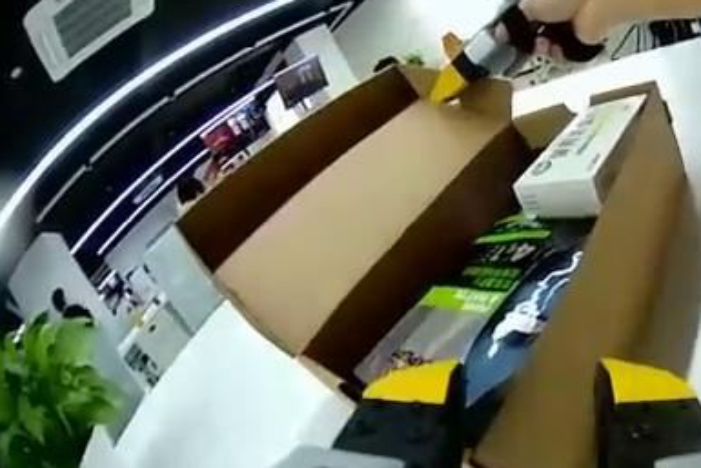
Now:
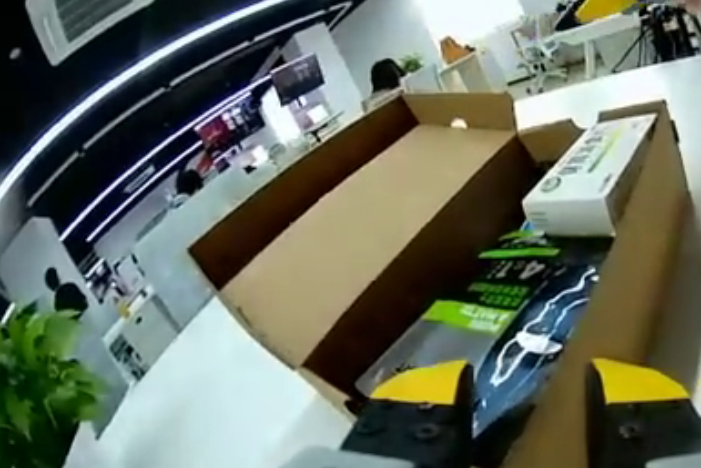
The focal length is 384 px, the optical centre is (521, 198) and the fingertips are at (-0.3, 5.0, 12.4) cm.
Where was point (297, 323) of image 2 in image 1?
[294, 310]
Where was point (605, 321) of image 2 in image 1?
[594, 301]
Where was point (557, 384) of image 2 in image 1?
[544, 361]
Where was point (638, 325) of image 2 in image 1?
[630, 306]
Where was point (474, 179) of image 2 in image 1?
[470, 165]
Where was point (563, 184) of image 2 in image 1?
[553, 167]
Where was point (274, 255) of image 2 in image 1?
[265, 239]
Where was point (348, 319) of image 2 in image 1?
[347, 306]
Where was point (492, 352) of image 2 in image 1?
[483, 332]
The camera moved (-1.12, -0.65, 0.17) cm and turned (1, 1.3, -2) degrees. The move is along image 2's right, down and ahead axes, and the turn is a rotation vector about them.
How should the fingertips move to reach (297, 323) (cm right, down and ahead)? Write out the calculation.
Match in image 1: (294, 310)
Lens distortion: too large to triangulate
Depth by eye ≈ 20.9 cm
Right of the camera ≈ -14.6 cm
Down from the camera ≈ 8.1 cm
Offset = (right, down, depth) − fingertips = (-14.6, 8.1, 20.9) − (-0.3, 5.0, 12.4) = (-14.3, 3.1, 8.5) cm
Would closing now pinch that exact spot? no
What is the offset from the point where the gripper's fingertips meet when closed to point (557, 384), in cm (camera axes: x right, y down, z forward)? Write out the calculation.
Match in image 1: (544, 361)
Lens distortion: too large to triangulate
Depth by eye ≈ 12.3 cm
Right of the camera ≈ 1.3 cm
Down from the camera ≈ 6.6 cm
Offset = (right, down, depth) − fingertips = (1.3, 6.6, 12.3) − (-0.3, 5.0, 12.4) = (1.6, 1.6, -0.1) cm
Would closing now pinch that exact spot? maybe
